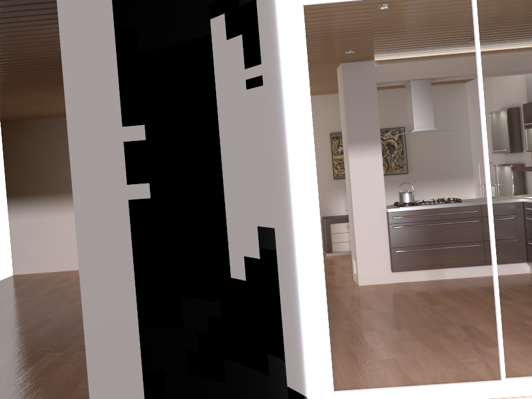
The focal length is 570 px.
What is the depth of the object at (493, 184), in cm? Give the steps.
Edges: (491, 174), (494, 197)
Actual span ≈ 29.5 cm
Apparent span = sqrt((494 - 491)^2 + (197 - 174)^2) = 23 px
Distance = focal length * actual span / apparent span = 570 * 29.5 / 23 = 731.1 cm
